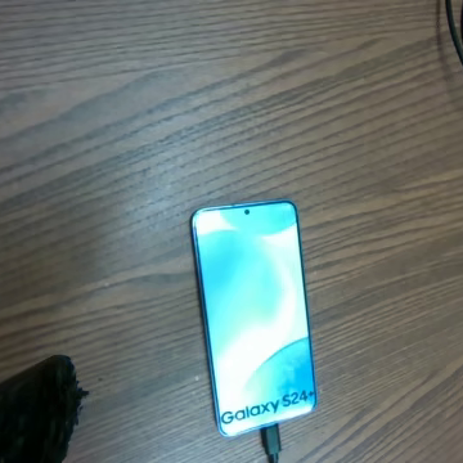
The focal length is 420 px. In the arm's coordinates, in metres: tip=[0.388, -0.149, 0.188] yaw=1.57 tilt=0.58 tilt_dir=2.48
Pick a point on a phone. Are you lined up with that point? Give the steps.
Phone: pixel (246, 233)
Where the gripper would land: (169, 281)
Error right in the image ≈ 0.049 m
Error up in the image ≈ 0.032 m
Image right, in the arm's axes = (cos(yaw), sin(yaw)) = (cos(1.57), sin(1.57)) = (0.001, 1.000)
Image up, in the arm's axes = (-sin(yaw), cos(yaw)) = (-1.000, 0.001)
Move = error right * image right + error up * image up = 0.049 * (0.001, 1.000) + 0.032 * (-1.000, 0.001) = (-0.032, 0.049) m
New position = tip + move = (0.388, -0.149) + (-0.032, 0.049) = (0.356, -0.100) m
Length of the move = sqrt((-0.032)^2 + 0.049^2) = 0.059 m
Lined up (within 0.02 m)? 0.059 >= 0.02, so no
